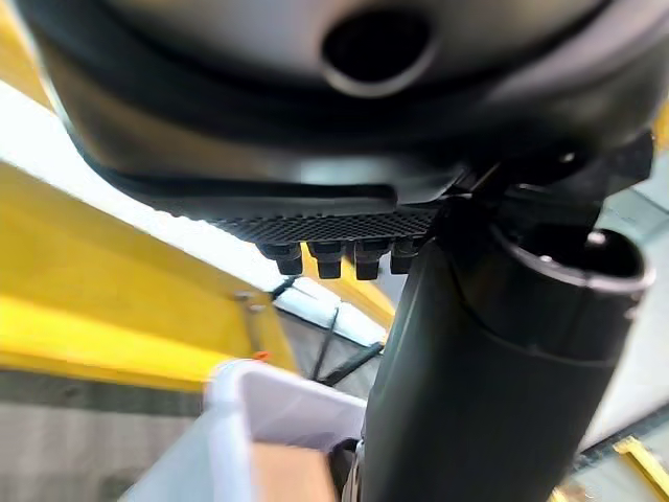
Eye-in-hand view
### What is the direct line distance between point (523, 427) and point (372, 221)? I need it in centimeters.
roughly 5.8 cm

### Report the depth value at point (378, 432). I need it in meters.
roughly 0.086 m

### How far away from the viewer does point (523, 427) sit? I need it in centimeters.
roughly 6.6 cm

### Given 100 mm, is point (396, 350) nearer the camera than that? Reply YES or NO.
YES

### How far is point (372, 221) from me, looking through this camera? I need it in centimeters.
roughly 8.6 cm

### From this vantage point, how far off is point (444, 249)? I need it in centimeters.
roughly 6.9 cm

